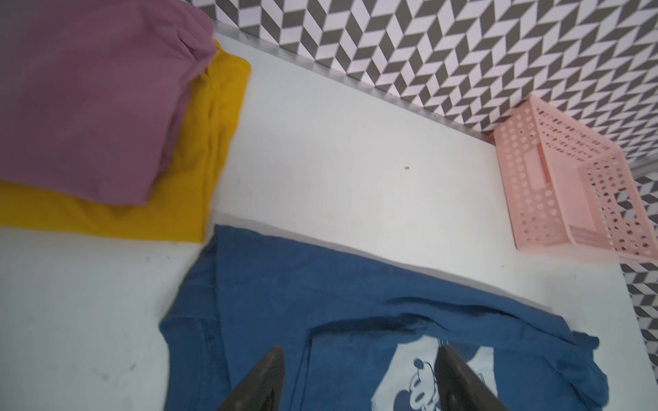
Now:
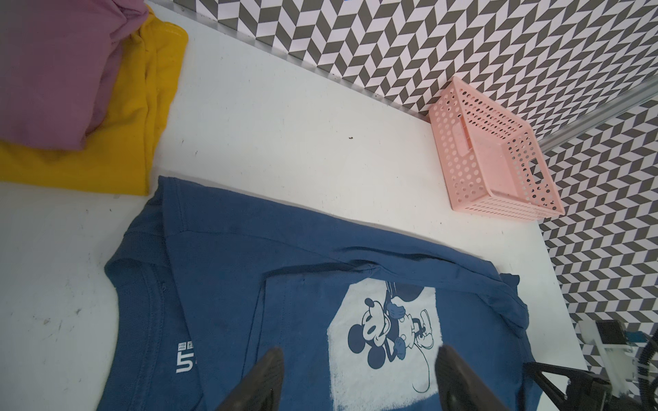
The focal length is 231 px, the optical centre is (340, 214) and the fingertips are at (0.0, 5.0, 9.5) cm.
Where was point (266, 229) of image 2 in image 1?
[315, 279]
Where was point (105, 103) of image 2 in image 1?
[171, 148]
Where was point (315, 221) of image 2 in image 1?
[366, 269]
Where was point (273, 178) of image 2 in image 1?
[324, 218]
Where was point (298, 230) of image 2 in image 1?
[348, 280]
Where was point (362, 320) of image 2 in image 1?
[410, 384]
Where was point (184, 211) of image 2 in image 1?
[236, 262]
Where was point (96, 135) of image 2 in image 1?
[161, 183]
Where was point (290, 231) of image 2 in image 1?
[339, 281]
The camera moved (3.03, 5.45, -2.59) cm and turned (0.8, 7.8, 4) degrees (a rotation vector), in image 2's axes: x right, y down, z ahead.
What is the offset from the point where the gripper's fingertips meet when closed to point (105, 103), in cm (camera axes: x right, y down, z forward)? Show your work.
Match in image 1: (171, 148)
Lens distortion: small
Without the rotation = (171, 148) rotated by (-0.8, -7.8, -4) degrees = (113, 158)
Disparity in y = 158 - 103 = 55 px
Pixels from centre = 158 - 214 = -56 px
Depth = (focal length * move down - pixels from centre * move ahead) / disparity = (231 * 5.45 - (-56) * (-2.59)) / 55 = (1258.95 - 145.04) / 55 = 1113.91 / 55 = 20.3 cm
Right of the camera ~ -20.9 cm
Down from the camera ~ -9.2 cm
From the fingertips = (right, down, depth) - fingertips = (-20.9, -9.2, 20.3) - (0.0, 5.0, 9.5) = (-20.9, -14.2, 10.8) cm
Between the fingers? no
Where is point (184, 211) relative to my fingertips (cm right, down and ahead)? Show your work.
Match in image 1: (236, 262)
Lens distortion: small
Without the rotation = (236, 262) rotated by (-0.8, -7.8, -4) degrees = (199, 278)
Disparity in y = 278 - 211 = 67 px
Pixels from centre = 278 - 214 = 64 px
Depth = (focal length * move down - pixels from centre * move ahead) / disparity = (231 * 5.45 - 64 * (-2.59)) / 67 = (1258.95 - (-165.76)) / 67 = 1424.71 / 67 = 21.3 cm
Right of the camera = (x - centre x) * depth / focal length = (184 - 340) * 21.3 / 231 = -14.4 cm
Down from the camera = (y - centre y) * depth / focal length = (211 - 214) * 21.3 / 231 = -0.3 cm
From the fingertips = (right, down, depth) - fingertips = (-14.4, -0.3, 21.3) - (0.0, 5.0, 9.5) = (-14.4, -5.3, 11.8) cm
Between the fingers? no
